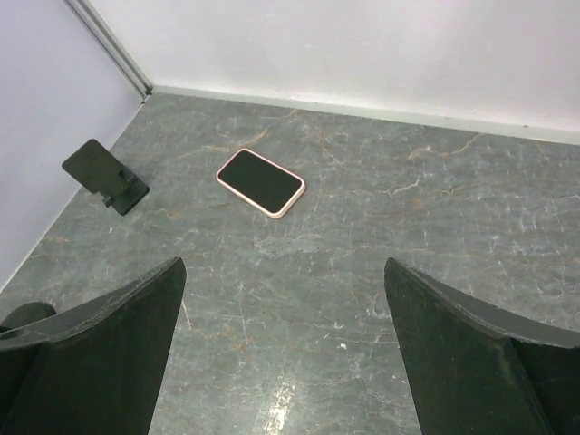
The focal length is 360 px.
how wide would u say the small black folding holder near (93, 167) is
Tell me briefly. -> The small black folding holder near (93, 167): about 6.6 cm.
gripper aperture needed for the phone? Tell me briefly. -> 7.7 cm wide.
